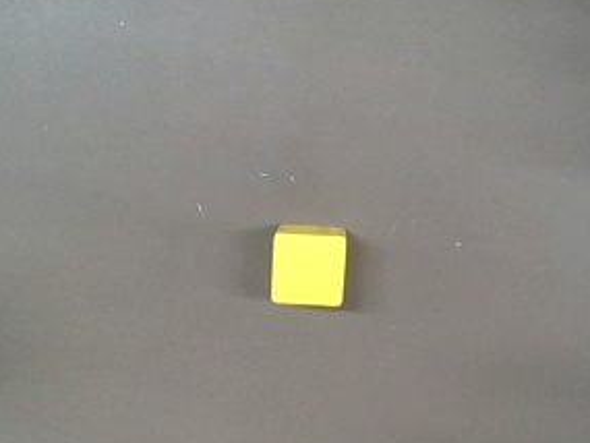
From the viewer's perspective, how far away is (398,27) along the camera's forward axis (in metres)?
0.576

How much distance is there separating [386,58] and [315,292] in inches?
6.88

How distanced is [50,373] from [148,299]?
0.101 meters

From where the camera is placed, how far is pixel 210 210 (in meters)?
0.601

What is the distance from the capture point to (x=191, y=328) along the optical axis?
24.16 inches

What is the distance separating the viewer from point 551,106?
57.5 centimetres

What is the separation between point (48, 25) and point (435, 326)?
14.20 inches

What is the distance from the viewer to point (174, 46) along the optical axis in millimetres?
588

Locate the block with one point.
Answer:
[309,263]

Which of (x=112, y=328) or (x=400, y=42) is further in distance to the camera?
(x=112, y=328)

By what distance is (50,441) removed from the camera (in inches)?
24.92

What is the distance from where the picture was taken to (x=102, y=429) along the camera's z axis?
0.629 m

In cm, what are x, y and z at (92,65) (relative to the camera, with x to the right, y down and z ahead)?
(-14.8, -11.3, 59.4)

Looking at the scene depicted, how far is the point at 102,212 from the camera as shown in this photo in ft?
1.990

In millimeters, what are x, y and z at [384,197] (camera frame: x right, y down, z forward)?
(66, -17, 592)

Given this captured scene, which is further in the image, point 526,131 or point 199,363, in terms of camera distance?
point 199,363

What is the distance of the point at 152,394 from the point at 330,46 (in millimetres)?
297
